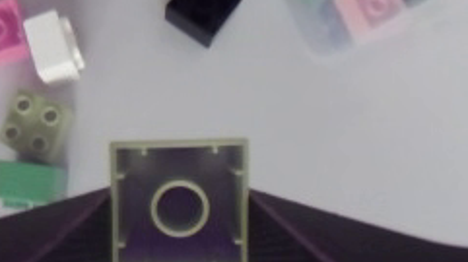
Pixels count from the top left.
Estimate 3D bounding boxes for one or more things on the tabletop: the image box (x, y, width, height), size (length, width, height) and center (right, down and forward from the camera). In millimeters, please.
- white toy brick: [23, 10, 62, 75], [35, 24, 30], [-96, -42, 223] mm

